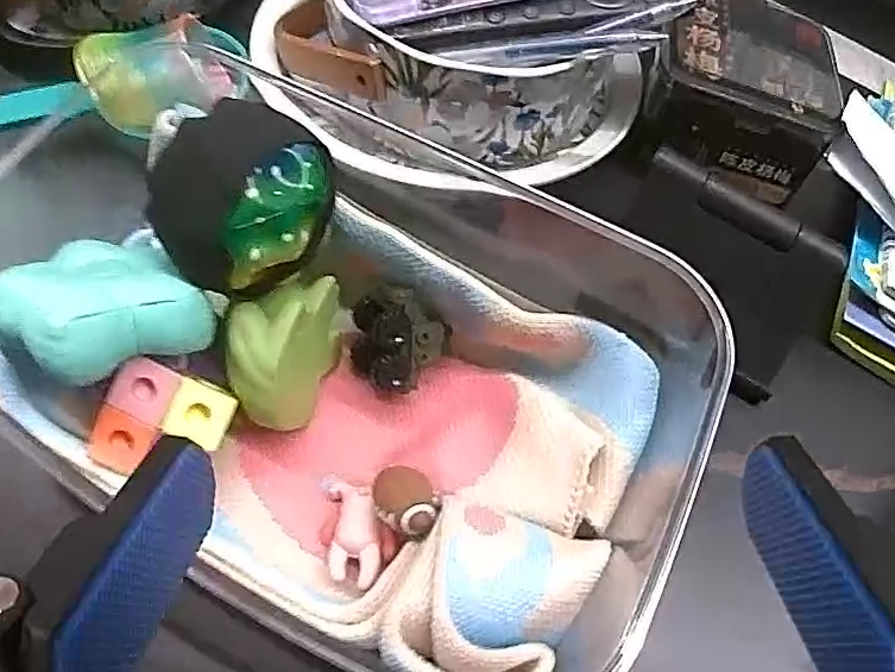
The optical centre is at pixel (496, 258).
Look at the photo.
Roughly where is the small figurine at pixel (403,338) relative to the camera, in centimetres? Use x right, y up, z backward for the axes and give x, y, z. [-2.9, -3.9, -26.4]
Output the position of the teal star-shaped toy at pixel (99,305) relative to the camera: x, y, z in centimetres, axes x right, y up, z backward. [-11.9, -2.2, -20.3]
